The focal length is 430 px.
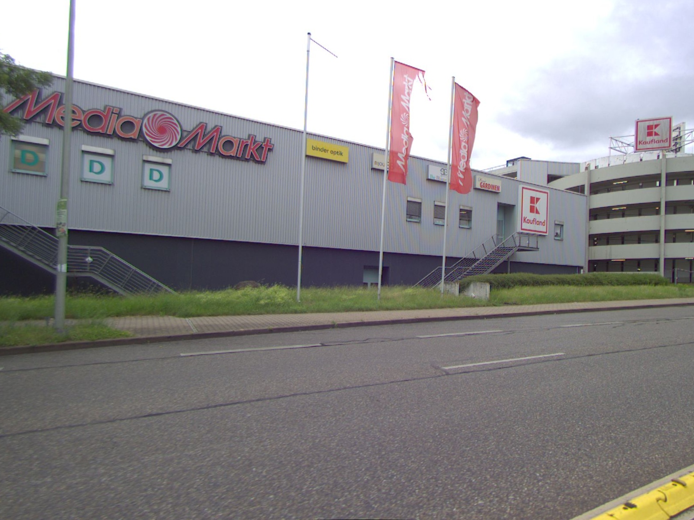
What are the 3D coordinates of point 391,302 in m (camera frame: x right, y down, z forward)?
(1.73, 1.59, 16.58)

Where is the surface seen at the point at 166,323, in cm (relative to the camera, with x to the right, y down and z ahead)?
(-468, 158, 1130)

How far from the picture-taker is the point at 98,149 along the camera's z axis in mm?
21685

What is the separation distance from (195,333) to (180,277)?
47.7ft

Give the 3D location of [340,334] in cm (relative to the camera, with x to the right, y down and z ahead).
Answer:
(-15, 175, 1049)

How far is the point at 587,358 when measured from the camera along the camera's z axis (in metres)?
7.26

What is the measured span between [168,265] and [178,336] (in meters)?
14.5

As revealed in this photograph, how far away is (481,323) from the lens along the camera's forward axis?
1261cm

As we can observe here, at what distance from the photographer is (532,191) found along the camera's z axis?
3801 cm

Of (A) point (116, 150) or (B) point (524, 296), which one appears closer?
(B) point (524, 296)

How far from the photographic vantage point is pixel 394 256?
30.8 m

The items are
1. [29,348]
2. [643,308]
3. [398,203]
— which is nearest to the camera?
[29,348]

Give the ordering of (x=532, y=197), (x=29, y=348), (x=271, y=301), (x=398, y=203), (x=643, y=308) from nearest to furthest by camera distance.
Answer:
(x=29, y=348)
(x=271, y=301)
(x=643, y=308)
(x=398, y=203)
(x=532, y=197)

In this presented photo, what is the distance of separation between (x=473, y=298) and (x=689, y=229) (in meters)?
43.2

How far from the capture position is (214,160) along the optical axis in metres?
24.5

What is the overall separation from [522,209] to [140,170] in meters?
30.1

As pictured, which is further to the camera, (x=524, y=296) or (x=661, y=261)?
(x=661, y=261)

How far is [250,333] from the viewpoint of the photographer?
10.8 metres

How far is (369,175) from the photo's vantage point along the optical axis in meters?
29.6

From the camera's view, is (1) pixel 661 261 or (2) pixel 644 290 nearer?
(2) pixel 644 290

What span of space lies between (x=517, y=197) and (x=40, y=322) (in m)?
35.5

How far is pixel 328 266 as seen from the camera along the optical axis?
28.3 metres

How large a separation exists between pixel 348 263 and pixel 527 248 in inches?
737
